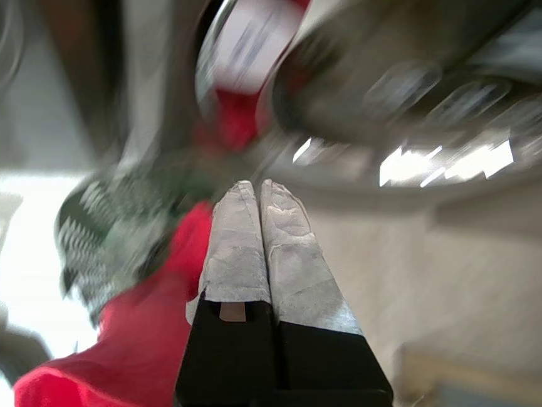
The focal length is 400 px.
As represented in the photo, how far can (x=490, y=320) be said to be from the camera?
111.9 centimetres

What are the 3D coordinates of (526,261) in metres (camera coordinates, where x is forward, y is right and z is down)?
(1.193, 0.700, 0.162)

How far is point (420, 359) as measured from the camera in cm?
92.7

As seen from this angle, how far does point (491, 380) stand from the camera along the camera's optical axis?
0.741m

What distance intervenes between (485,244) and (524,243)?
0.416 ft

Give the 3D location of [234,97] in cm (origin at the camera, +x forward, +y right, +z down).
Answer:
(39.9, -3.8, -10.5)

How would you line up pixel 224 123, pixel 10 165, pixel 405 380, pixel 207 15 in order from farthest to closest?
pixel 405 380 → pixel 10 165 → pixel 224 123 → pixel 207 15

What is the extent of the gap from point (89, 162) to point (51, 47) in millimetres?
373

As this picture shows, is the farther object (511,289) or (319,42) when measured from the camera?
(511,289)

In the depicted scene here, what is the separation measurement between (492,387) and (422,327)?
0.312 m

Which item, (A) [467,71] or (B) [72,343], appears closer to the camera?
(A) [467,71]

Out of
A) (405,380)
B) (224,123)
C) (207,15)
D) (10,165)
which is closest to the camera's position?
(207,15)

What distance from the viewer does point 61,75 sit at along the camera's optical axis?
44.6 centimetres

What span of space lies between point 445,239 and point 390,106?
0.786m

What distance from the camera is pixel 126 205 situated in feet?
2.349

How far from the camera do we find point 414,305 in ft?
3.456

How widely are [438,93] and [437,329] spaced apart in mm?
812

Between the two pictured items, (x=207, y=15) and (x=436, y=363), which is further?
(x=436, y=363)

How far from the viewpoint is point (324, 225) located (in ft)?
3.331

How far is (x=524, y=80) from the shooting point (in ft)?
1.333

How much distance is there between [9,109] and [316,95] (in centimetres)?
40.5

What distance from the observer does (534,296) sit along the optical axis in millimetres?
1178

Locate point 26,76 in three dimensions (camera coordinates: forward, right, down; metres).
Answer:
(0.436, -0.281, -0.147)
